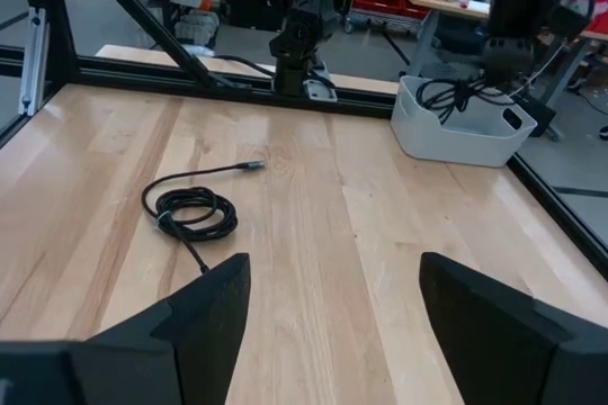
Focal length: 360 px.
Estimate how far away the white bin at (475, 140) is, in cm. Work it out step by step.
True size ≈ 19.5 cm
Edges: (393, 110), (518, 146)
Size in pixels = √((518 − 393)² + (146 − 110)²) = 130 px
Distance = focal length × true size / size in pixels = 360 × 19.5 / 130 = 54.0 cm
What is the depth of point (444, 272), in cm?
9.0
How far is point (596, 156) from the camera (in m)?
2.523
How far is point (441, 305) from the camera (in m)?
0.091
